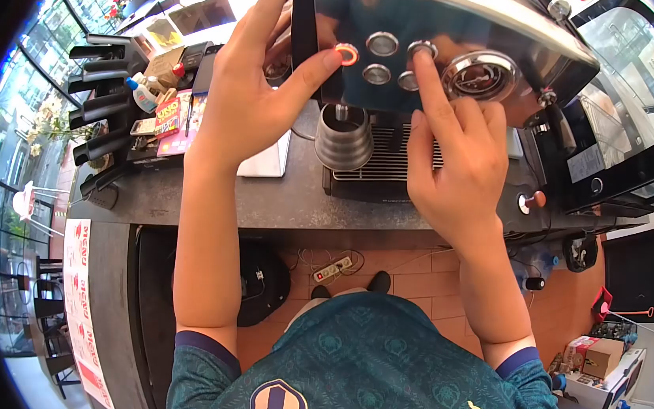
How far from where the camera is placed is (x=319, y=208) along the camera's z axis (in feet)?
1.85

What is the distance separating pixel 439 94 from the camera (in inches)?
5.51

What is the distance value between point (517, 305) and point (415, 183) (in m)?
0.21

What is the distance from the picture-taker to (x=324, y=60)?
15.2cm

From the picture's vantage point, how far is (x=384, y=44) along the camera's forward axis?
139mm

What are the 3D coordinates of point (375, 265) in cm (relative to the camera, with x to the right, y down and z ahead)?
(27.5, 35.3, 134.5)

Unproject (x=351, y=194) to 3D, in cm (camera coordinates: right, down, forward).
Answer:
(4.7, -1.8, 46.2)

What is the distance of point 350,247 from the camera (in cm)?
136.2

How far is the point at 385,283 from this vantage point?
1273mm

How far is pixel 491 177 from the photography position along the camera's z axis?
0.15 metres

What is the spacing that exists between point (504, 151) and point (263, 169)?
484 millimetres

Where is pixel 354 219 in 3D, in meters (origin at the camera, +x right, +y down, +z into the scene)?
(0.062, 0.034, 0.551)

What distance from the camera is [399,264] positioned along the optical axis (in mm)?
1344

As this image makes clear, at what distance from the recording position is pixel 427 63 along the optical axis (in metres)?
0.14
